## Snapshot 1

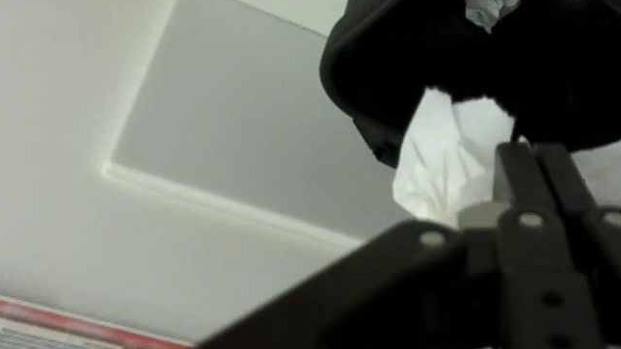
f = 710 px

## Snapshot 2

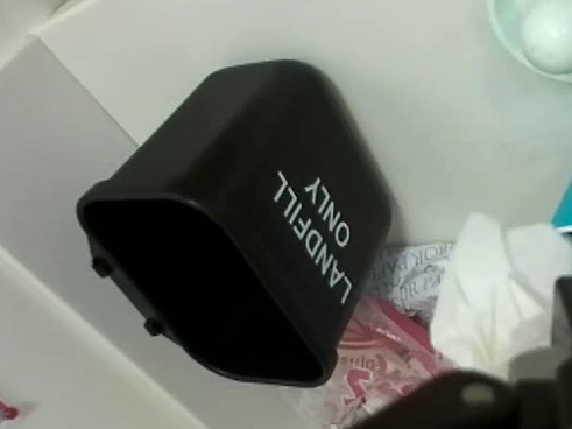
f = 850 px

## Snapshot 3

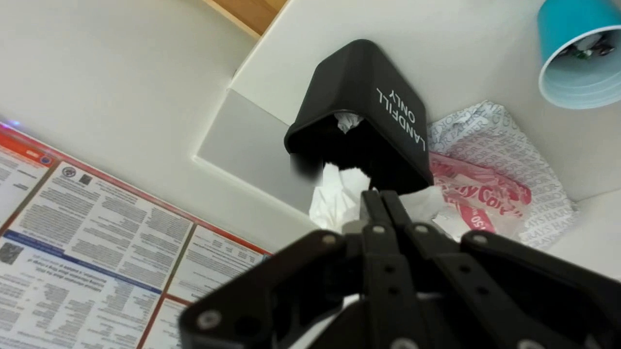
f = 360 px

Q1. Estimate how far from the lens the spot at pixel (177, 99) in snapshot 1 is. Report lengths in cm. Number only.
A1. 44.8

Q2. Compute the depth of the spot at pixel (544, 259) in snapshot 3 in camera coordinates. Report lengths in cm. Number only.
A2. 10.9

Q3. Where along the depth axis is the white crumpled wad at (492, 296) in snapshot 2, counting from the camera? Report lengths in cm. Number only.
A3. 17.7

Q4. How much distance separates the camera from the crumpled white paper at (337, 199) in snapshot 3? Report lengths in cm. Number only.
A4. 18.2

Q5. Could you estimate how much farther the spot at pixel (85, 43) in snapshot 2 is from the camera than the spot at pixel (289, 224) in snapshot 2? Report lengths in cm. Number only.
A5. 13.7

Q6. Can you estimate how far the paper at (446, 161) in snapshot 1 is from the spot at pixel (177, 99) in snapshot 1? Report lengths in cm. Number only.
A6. 29.6

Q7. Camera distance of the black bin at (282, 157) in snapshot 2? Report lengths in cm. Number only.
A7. 57.6

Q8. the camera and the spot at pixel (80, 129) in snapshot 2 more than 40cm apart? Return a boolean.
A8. true

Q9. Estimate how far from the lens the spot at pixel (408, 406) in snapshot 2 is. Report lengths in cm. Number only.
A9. 11.5

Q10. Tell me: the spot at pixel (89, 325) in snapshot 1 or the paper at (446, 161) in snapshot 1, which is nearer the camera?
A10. paper at (446, 161) in snapshot 1

